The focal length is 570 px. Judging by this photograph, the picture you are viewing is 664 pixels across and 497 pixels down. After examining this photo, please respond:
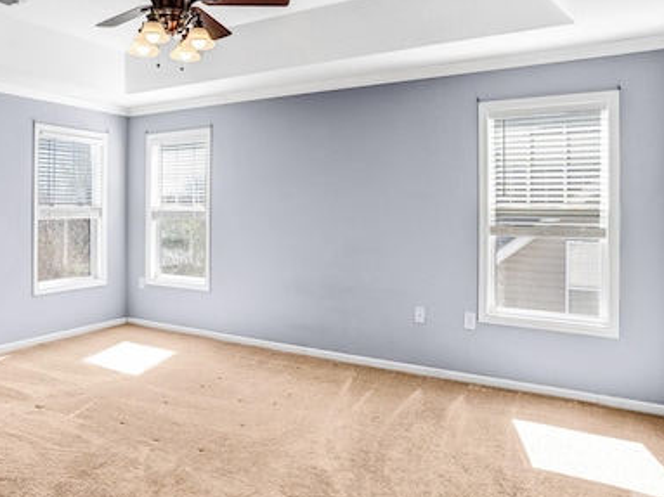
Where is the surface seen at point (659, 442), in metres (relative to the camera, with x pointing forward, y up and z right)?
(3.53, -1.07, 1.80)

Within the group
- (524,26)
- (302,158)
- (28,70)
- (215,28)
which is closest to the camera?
(215,28)

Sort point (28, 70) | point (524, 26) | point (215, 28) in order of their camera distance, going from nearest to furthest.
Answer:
point (215, 28) → point (524, 26) → point (28, 70)

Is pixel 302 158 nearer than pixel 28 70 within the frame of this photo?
No

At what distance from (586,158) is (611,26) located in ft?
2.85

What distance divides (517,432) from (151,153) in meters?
4.28

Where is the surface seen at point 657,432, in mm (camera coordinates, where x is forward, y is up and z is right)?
(3690, -1060, 1872)

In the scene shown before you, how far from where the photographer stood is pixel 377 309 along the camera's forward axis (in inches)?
188

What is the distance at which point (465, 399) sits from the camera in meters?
4.10

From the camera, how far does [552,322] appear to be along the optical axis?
166 inches

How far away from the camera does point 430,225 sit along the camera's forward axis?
4523mm

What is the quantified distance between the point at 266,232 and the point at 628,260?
111 inches

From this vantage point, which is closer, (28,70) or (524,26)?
(524,26)

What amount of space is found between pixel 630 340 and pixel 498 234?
1.05 metres

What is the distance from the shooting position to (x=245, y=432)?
11.1 ft

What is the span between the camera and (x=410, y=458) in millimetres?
3155

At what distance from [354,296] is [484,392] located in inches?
48.0

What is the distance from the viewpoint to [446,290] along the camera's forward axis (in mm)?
4507

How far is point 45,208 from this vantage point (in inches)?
200

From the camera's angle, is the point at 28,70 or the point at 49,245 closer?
the point at 28,70

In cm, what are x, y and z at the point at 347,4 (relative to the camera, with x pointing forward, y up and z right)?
(391, 171, 10)

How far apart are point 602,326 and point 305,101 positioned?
2.83 m

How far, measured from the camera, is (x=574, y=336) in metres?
4.17
